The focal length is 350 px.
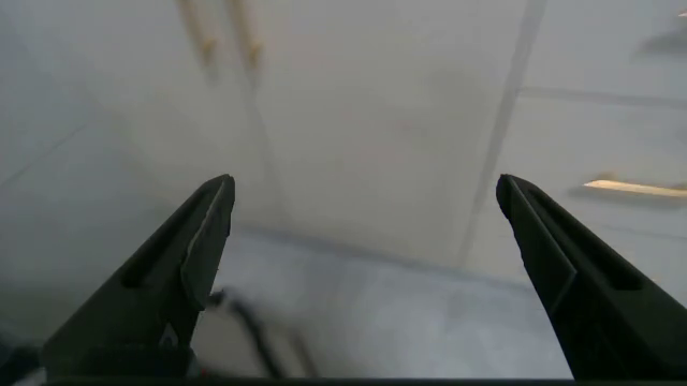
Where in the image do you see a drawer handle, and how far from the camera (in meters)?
(633,188), 0.448 meters

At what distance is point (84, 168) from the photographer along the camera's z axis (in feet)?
2.54

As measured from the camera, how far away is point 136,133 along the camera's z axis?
733 mm

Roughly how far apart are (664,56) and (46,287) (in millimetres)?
1083

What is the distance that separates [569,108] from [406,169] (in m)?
0.23

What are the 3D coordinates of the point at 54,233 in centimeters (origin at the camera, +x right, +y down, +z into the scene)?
(-61.1, 8.7, 74.1)

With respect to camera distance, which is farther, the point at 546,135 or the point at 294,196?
the point at 294,196

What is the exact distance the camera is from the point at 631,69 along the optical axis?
368 mm

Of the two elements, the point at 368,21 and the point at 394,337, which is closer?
the point at 368,21

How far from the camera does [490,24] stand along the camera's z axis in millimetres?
378

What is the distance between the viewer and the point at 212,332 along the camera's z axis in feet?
2.66

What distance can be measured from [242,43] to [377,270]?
57.7 cm

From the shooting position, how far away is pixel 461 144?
49.3 centimetres

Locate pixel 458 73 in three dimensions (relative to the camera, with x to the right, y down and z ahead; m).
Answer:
(0.138, -0.143, 0.425)

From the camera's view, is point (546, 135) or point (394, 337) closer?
point (546, 135)

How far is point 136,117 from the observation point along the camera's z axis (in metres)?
0.69

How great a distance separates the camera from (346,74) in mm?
475

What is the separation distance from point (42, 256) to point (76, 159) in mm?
213
